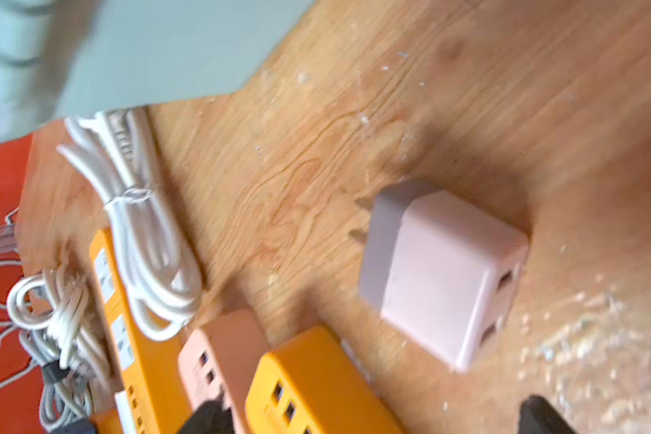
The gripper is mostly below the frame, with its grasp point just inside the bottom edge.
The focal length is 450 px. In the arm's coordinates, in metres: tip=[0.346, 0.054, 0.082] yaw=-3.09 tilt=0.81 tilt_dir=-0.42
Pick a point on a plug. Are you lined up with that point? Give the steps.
Plug: at (441, 273)
Going straight down, the gripper lands at: (495, 335)
Offset right in the picture ≈ -0.013 m
Offset up in the picture ≈ 0.017 m
Picture right, in the arm's axes = (cos(yaw), sin(yaw)) = (cos(-3.09), sin(-3.09)) = (-0.999, -0.052)
Picture up, in the arm's axes = (-sin(yaw), cos(yaw)) = (0.052, -0.999)
Move = offset right * picture right + offset up * picture up = -0.013 * (-0.999, -0.052) + 0.017 * (0.052, -0.999) = (0.014, -0.016) m
New position = tip + move = (0.346, 0.054) + (0.014, -0.016) = (0.360, 0.038) m
Distance to move = sqrt(0.014^2 + (-0.016)^2) = 0.021 m
Lined up (within 0.02 m)? 0.021 >= 0.02, so no
